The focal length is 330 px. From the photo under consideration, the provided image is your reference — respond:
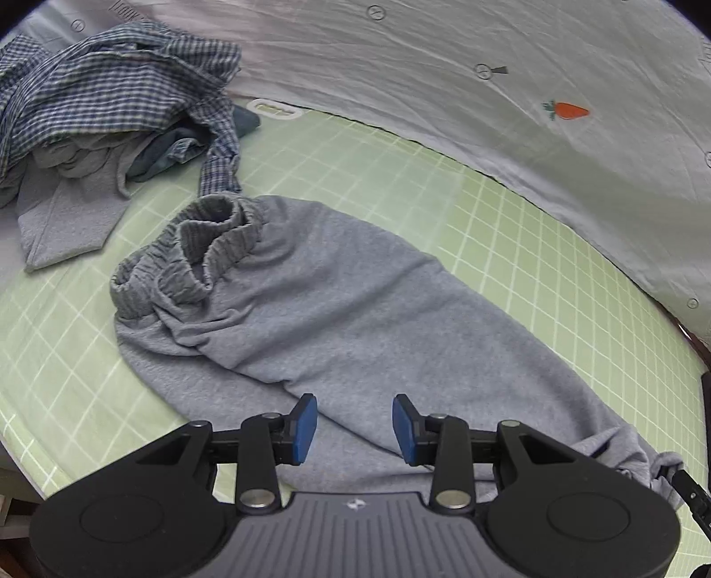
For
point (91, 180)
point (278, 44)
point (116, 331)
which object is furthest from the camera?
point (278, 44)

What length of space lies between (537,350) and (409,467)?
18.1 cm

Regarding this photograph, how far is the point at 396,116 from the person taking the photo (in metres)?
0.47

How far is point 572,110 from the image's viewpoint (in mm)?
340

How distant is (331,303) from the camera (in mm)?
266

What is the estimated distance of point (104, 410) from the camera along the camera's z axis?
0.672ft

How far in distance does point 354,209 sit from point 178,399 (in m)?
0.27

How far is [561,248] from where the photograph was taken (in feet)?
1.43

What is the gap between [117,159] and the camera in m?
0.28

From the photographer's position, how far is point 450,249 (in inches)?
14.46

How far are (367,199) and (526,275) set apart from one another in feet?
0.73

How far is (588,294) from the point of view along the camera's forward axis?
403mm

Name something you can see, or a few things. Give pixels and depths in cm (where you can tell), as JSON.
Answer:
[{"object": "green grid mat", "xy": [511, 231], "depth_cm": 41.7}, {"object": "blue checked shirt", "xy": [102, 89]}]

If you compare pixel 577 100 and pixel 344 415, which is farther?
pixel 577 100

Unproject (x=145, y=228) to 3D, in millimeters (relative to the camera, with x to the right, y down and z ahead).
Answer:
(-222, -101, 292)

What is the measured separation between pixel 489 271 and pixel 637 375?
296 millimetres

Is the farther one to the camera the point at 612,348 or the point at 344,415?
the point at 612,348

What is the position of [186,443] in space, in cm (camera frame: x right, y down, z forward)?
(-4.9, 3.5, 8.4)
